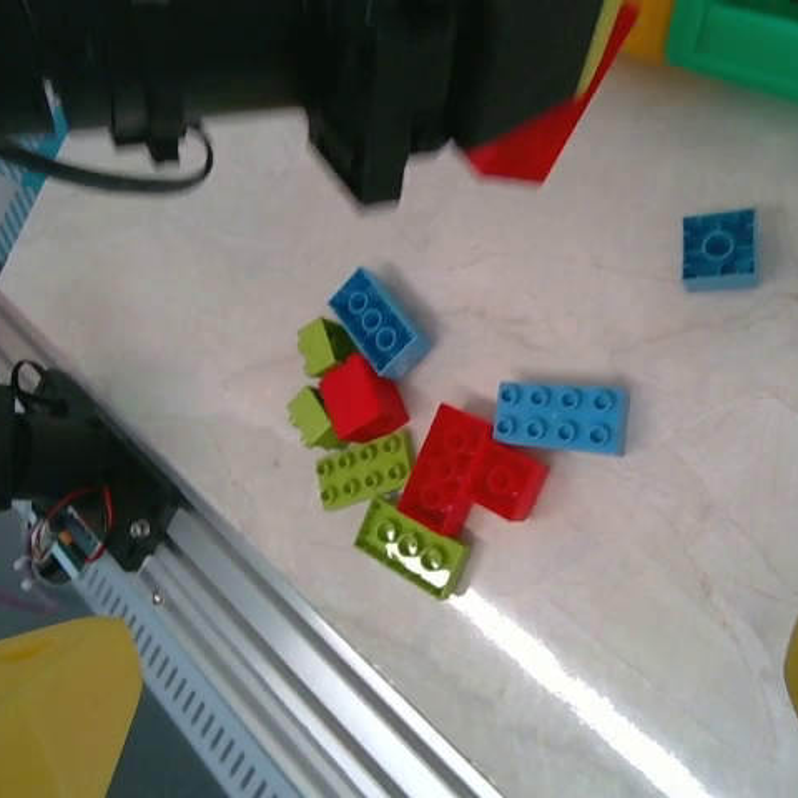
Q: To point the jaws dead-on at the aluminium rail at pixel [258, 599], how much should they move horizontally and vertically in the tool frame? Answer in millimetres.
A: 124 left, then 224 down
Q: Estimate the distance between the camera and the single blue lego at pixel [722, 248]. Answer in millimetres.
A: 297
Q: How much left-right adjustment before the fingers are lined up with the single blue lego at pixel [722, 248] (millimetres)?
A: 122 right
